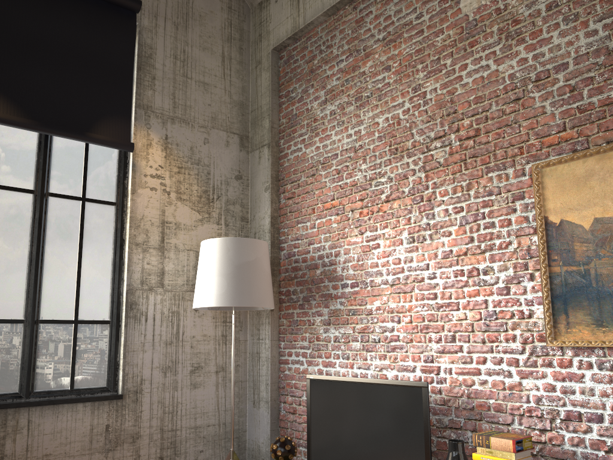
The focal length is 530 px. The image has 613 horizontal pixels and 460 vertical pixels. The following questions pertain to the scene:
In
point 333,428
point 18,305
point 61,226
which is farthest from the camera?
point 61,226

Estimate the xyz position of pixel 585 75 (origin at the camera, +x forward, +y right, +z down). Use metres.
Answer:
(3.04, 1.60, -0.98)

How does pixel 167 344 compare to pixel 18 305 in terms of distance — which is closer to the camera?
pixel 18 305

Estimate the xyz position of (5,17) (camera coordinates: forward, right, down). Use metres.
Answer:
(4.21, -2.39, -1.82)

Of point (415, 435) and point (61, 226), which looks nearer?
point (415, 435)

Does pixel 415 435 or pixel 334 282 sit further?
pixel 334 282

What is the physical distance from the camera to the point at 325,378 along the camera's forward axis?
3.96 meters

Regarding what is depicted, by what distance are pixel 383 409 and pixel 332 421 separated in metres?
0.49

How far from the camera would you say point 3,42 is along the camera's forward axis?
165 inches

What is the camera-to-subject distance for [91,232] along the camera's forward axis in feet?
14.9

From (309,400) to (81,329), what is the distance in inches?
77.9

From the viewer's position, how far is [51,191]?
4.38 metres

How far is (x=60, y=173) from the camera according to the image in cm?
444

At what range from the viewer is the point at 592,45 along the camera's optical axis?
302 cm

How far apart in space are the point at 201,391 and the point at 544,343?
305cm

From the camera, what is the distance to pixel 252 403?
5102 mm

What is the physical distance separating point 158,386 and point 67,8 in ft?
10.9

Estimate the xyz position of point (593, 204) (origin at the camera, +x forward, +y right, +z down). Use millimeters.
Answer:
(2896, 1567, -232)

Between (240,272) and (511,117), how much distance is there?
229 cm

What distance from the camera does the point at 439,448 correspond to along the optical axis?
139 inches

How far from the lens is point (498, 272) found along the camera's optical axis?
11.0ft

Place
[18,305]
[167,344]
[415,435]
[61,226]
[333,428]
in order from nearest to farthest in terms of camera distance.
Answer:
[415,435] < [333,428] < [18,305] < [61,226] < [167,344]

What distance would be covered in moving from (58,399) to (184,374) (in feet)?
3.52
